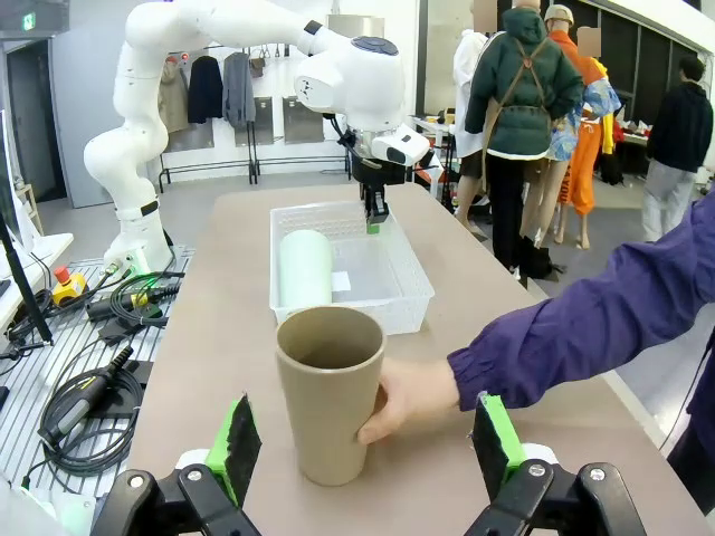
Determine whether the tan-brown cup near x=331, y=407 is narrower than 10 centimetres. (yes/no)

yes

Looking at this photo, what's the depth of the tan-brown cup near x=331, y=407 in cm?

29.5 centimetres

